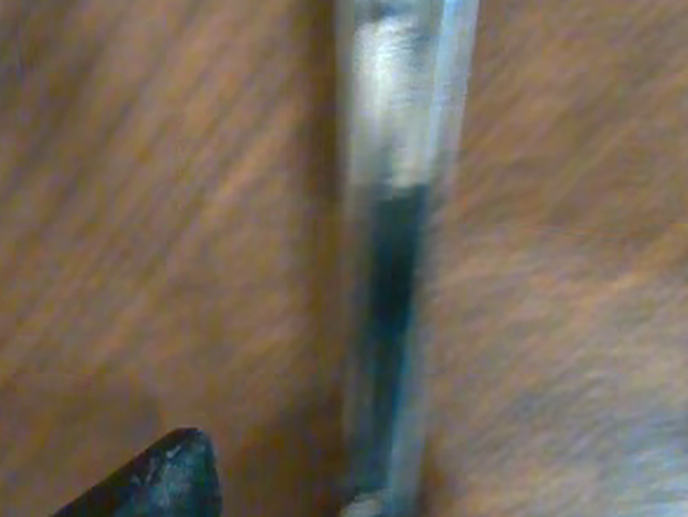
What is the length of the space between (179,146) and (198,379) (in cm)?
3.5

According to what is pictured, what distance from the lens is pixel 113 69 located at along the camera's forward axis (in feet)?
0.341

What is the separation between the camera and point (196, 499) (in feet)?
0.313

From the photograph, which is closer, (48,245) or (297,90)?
(297,90)

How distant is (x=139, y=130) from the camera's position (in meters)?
0.106

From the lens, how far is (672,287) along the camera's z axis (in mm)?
89

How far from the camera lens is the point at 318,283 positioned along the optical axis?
0.105m

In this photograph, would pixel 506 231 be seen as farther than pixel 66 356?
No

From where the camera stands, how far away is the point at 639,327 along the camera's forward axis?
9.2 centimetres

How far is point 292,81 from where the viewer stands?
0.315ft

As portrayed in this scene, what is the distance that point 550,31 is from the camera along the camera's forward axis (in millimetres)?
83

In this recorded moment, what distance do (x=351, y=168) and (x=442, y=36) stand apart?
20 millimetres

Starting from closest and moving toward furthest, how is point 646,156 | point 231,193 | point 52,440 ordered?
point 646,156 → point 231,193 → point 52,440

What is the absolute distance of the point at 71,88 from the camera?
107mm

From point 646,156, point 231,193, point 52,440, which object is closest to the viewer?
point 646,156

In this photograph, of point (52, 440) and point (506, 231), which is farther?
point (52, 440)

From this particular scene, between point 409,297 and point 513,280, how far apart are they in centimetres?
1.4

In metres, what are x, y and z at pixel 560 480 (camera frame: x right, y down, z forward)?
(0.030, 0.030, 0.103)

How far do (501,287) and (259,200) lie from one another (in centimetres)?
3.4

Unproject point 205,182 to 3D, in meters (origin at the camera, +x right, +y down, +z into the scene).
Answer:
(-0.018, -0.010, 0.105)

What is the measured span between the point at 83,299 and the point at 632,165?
0.264 ft

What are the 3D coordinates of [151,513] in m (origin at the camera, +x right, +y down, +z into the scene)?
(-0.019, 0.025, 0.083)

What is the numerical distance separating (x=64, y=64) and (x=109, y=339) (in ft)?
0.131
